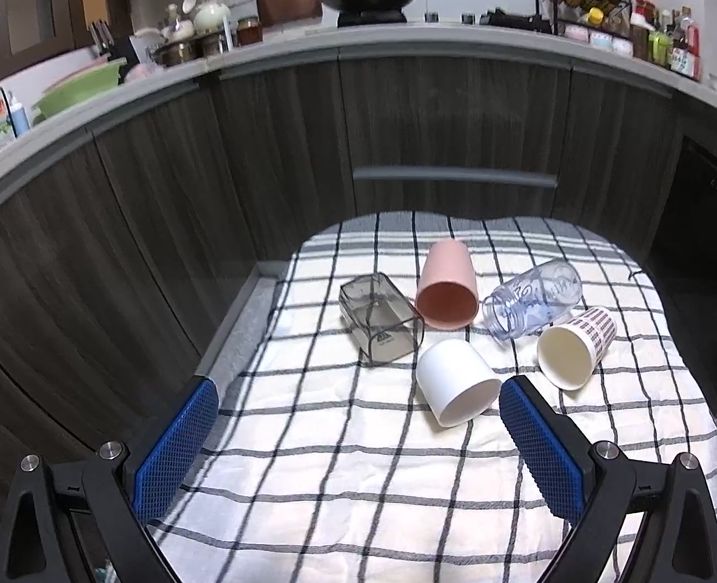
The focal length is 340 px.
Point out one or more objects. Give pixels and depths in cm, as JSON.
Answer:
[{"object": "white cup", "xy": [455, 381], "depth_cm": 27.0}, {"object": "checked tabletop", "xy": [307, 516], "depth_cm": 24.4}]

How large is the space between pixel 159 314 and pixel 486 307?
69.2cm

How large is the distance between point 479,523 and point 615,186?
0.97 metres

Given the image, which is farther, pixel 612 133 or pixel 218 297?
pixel 218 297

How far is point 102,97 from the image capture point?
0.41 m

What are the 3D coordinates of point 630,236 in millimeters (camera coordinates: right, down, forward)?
(879, -171, 824)

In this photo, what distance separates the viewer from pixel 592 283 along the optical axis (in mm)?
414

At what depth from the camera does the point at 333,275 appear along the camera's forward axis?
1.588ft

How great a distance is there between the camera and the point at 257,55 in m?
0.67

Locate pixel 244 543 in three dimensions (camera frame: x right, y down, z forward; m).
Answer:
(-0.095, 0.211, 0.215)

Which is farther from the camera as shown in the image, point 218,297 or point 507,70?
point 218,297

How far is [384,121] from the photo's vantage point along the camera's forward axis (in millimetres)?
785

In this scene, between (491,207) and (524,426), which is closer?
(524,426)

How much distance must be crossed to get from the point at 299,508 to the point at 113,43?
4.572 feet

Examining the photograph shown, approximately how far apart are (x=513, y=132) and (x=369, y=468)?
0.82 metres

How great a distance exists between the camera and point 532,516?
0.22 metres

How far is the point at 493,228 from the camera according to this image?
0.54m

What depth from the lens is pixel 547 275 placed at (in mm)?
346
